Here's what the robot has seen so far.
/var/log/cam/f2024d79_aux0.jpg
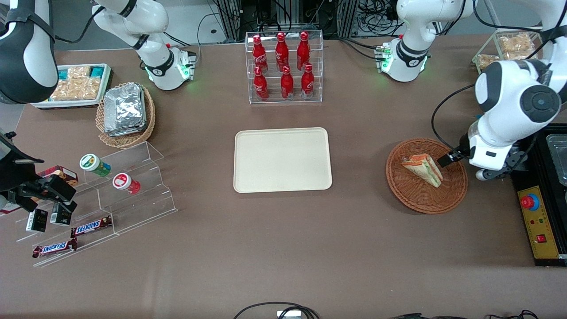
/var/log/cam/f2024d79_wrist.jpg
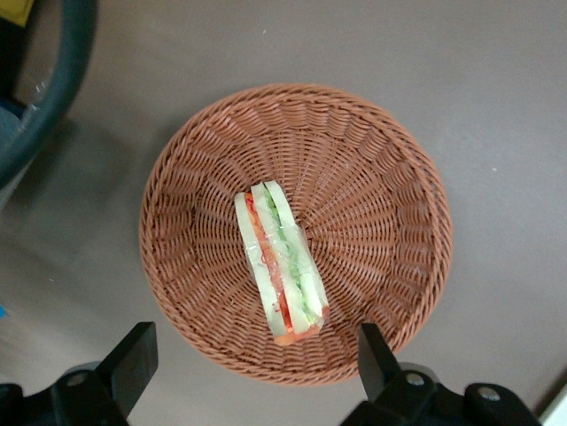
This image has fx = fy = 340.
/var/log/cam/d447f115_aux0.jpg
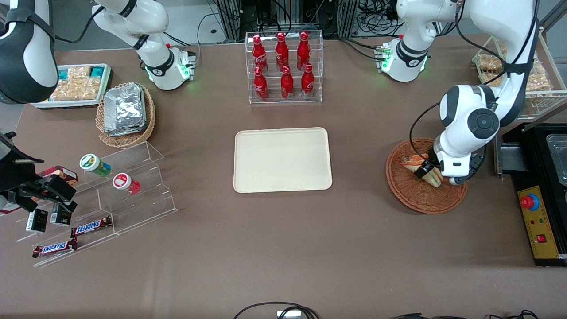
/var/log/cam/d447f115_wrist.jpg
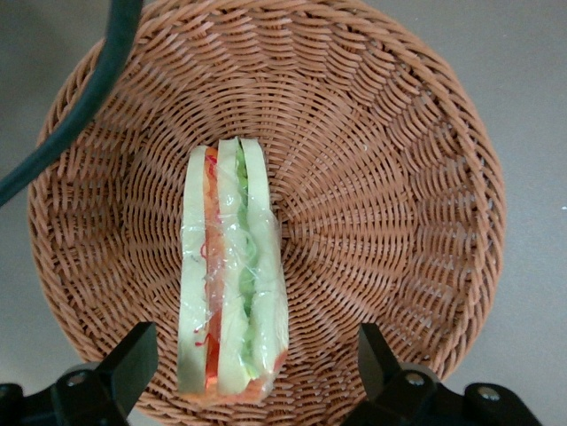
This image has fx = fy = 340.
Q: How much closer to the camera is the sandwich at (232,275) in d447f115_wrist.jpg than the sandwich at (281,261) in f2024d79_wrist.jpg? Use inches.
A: 4.6 inches.
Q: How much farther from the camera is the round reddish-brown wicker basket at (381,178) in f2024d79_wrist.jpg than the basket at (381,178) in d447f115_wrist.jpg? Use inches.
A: 4.3 inches.
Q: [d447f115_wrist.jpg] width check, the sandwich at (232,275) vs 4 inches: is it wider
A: No.
